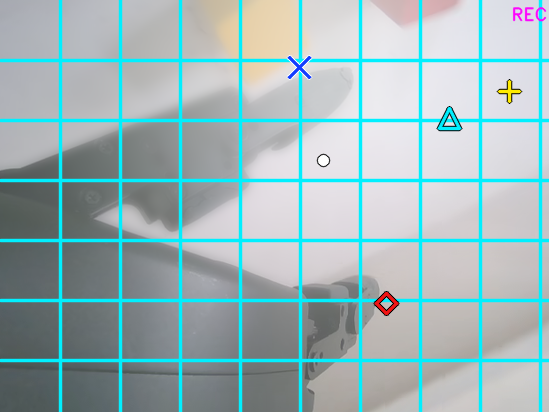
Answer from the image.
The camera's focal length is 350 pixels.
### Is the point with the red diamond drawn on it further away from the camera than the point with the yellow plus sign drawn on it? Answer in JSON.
{"result": true}

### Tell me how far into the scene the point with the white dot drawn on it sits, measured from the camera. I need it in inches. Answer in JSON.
{"result_in": 15.8}

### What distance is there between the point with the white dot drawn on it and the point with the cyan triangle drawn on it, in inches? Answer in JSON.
{"result_in": 6.3}

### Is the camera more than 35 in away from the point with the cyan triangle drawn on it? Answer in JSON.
{"result": false}

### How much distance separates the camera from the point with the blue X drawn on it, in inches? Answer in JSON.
{"result_in": 11.2}

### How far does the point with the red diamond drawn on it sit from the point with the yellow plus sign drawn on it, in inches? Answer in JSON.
{"result_in": 17.8}

